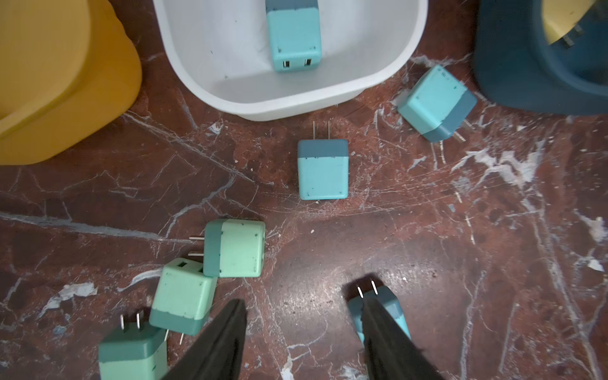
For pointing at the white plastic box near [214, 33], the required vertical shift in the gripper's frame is up.
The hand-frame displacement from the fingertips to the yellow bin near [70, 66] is 13.4 centimeters left, 9.2 centimeters up and 7.7 centimeters forward.
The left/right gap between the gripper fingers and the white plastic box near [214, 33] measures 7.7 centimeters left.
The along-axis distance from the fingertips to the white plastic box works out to 16.1 centimeters.
